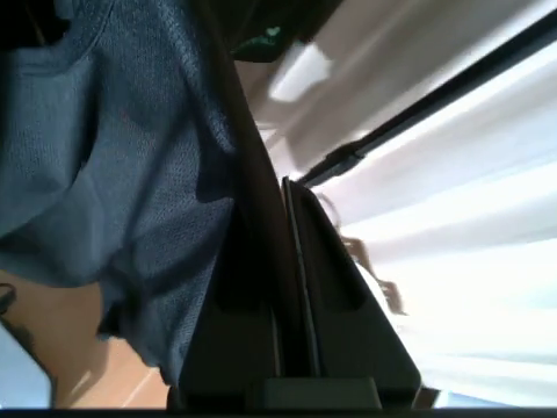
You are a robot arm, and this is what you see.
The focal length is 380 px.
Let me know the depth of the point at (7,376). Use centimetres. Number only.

68.2

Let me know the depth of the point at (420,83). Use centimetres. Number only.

59.9

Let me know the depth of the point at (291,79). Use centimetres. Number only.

75.9

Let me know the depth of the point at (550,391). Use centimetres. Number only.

102.0

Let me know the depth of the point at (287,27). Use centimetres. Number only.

61.9

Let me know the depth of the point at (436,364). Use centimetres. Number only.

128.9

